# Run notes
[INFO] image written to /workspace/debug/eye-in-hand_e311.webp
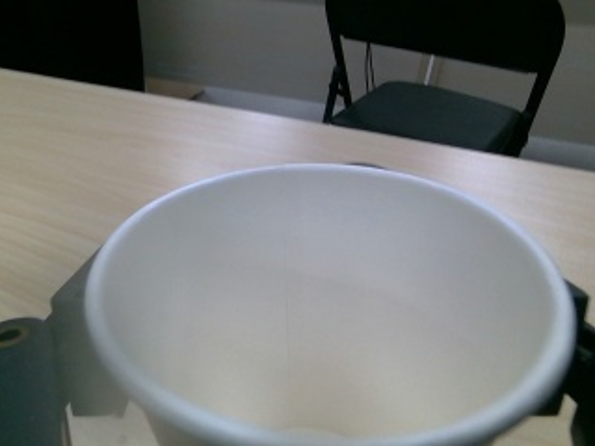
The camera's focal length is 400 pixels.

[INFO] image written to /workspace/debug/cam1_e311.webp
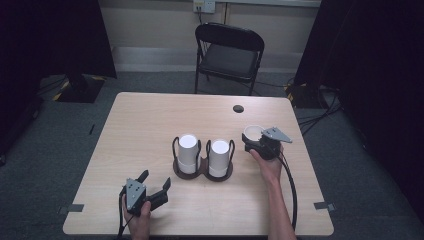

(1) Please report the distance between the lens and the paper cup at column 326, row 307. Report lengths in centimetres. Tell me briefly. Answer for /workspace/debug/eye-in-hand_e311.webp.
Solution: About 10.0 cm.
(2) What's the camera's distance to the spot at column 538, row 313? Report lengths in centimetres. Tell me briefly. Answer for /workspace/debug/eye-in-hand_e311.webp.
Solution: Estimated at 6.8 cm.
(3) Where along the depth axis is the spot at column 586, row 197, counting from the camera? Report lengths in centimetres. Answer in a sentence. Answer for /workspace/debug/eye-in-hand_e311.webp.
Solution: The depth is 31.5 cm.
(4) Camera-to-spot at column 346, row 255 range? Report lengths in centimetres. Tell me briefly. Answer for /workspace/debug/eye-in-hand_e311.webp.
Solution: 9.5 cm or so.
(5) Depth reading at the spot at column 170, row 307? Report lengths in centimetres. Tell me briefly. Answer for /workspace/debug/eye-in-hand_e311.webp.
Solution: Around 8.2 cm.
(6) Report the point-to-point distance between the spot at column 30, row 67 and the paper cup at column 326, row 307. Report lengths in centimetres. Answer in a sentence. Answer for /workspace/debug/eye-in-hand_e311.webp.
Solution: I'd say 126.7 cm.
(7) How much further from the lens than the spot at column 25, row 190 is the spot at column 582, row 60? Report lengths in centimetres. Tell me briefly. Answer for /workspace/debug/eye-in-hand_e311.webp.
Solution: Close to 92.9 cm.
